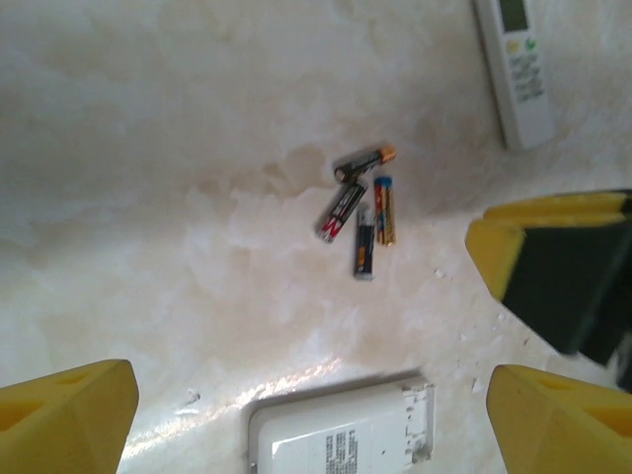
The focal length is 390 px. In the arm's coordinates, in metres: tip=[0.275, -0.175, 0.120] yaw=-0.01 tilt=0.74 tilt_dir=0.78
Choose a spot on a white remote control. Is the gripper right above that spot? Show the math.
White remote control: pixel (342, 434)
Going straight down, the gripper lands at: (188, 320)
Offset right in the image ≈ 0.079 m
Offset up in the image ≈ -0.065 m
Image right, in the arm's axes = (cos(yaw), sin(yaw)) = (cos(-0.01), sin(-0.01)) = (1.000, -0.010)
Image up, in the arm's axes = (-sin(yaw), cos(yaw)) = (0.010, 1.000)
Move = offset right · image right + offset up · image up = 0.079 · (1.000, -0.010) + (-0.065) · (0.010, 1.000) = (0.078, -0.066) m
Goal = tip + move = (0.275, -0.175) + (0.078, -0.066) = (0.353, -0.241) m
Distance to move = √(0.078² + (-0.066)²) = 0.102 m
Lined up (within 0.02 m)? 0.102 ≥ 0.02, so no
